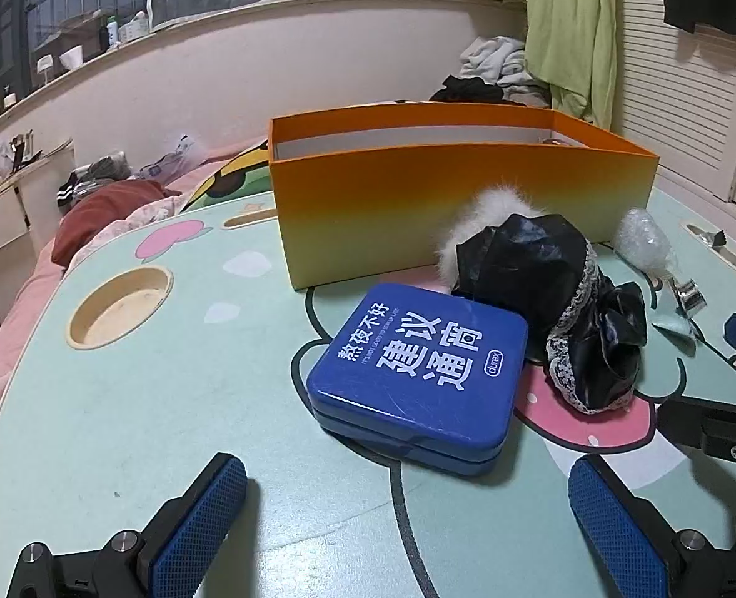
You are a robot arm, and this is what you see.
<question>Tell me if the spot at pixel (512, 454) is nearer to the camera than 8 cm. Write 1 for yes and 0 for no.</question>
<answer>0</answer>
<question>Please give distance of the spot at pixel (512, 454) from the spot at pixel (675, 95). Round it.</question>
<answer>113 cm</answer>
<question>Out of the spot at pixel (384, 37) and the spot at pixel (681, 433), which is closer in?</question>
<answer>the spot at pixel (681, 433)</answer>
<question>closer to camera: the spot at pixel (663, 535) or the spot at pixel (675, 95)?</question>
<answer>the spot at pixel (663, 535)</answer>
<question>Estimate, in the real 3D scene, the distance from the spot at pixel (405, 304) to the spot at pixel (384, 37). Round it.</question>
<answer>140 cm</answer>
